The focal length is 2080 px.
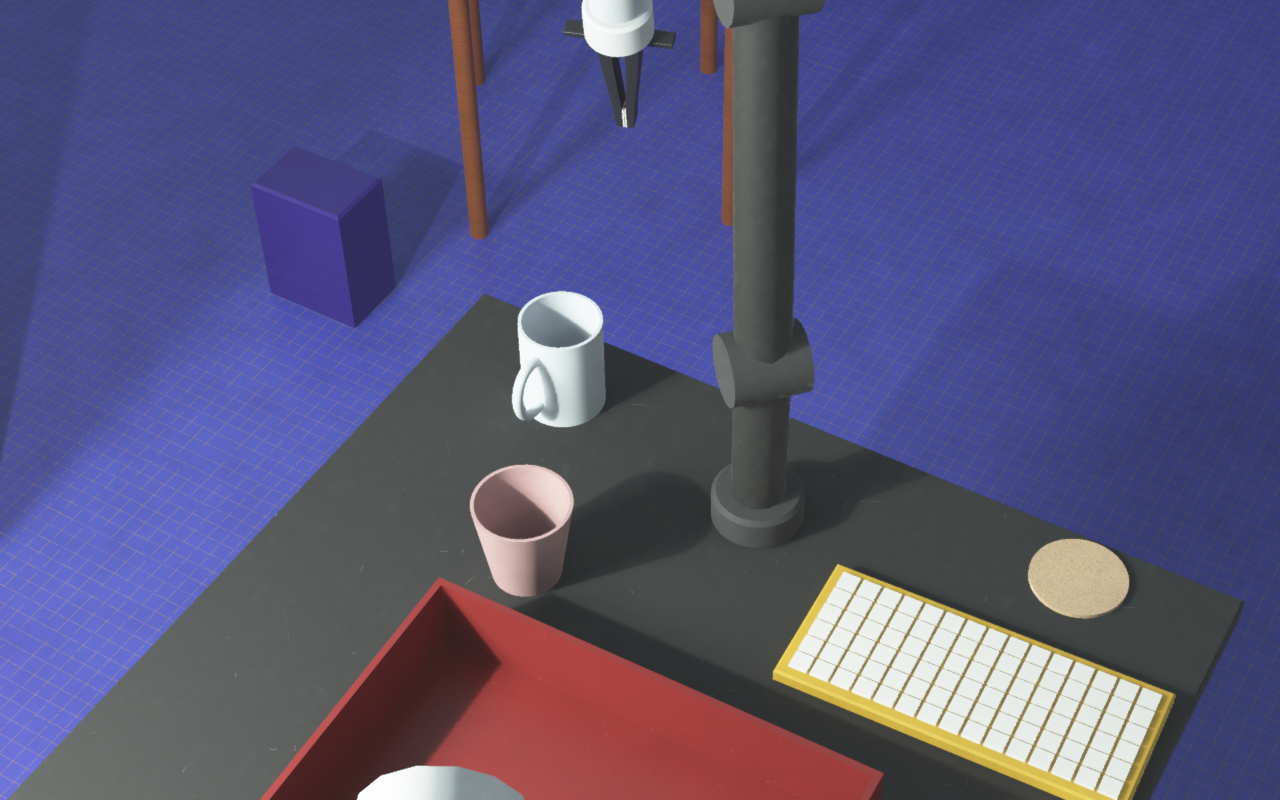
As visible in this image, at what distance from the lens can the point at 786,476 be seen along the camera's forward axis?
183.8 cm

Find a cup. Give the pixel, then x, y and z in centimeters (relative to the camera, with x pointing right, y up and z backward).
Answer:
(523, 516), at (-10.1, -10.1, -181.2)

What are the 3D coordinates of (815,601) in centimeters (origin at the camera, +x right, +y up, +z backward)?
(14.9, -17.1, -176.8)

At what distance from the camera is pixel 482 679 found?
1727 millimetres

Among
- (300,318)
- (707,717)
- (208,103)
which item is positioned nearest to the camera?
(707,717)

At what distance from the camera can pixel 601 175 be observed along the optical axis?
3.231 meters

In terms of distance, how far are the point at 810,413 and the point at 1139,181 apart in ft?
2.375

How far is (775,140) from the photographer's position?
1.542m

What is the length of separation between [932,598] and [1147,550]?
98.8 centimetres

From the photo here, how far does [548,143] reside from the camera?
129.45 inches

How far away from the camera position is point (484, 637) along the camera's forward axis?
1.725 m

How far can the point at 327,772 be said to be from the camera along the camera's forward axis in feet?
5.369

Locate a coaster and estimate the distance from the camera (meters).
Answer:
[1078, 578], 1.792 meters

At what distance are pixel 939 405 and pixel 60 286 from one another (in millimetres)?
1294

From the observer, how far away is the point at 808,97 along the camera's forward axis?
3.361 meters

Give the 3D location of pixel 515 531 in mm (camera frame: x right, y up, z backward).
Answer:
(-109, -115, -1819)

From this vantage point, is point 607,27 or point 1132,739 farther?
point 607,27

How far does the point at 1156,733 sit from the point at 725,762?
346mm

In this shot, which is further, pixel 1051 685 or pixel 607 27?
pixel 607 27
